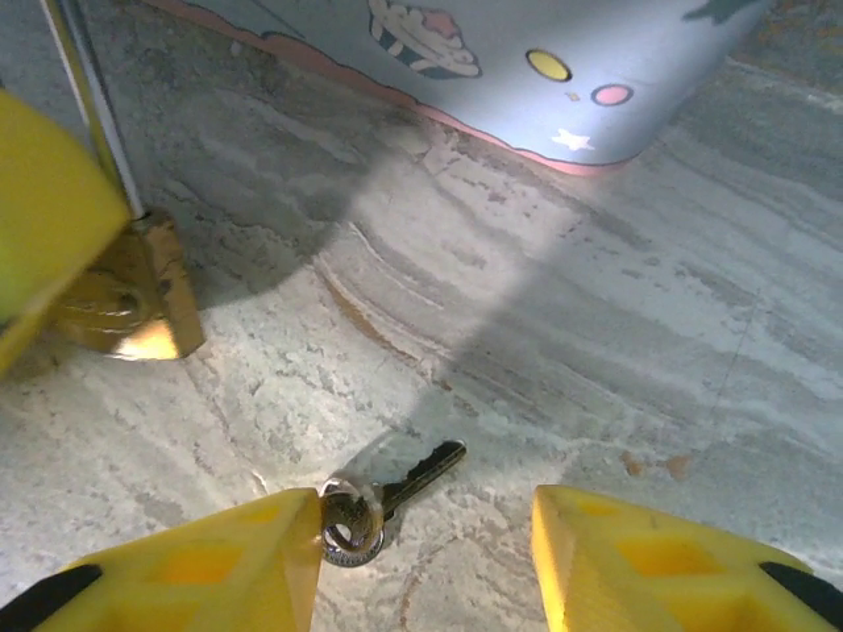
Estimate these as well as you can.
If a finger tracing straight across the picture must touch the marble at (x=660, y=329) before the key at (x=406, y=483), does it start from the left or right?
right
If this photo were printed on thin paper and viewed through the back against a light, would the key at (x=406, y=483) appear to the left or right of the marble at (x=660, y=329)?
right
With a dark bar growing down from the image's top, would the key at (x=406, y=483) stay uncovered longer than the marble at (x=660, y=329)?
yes
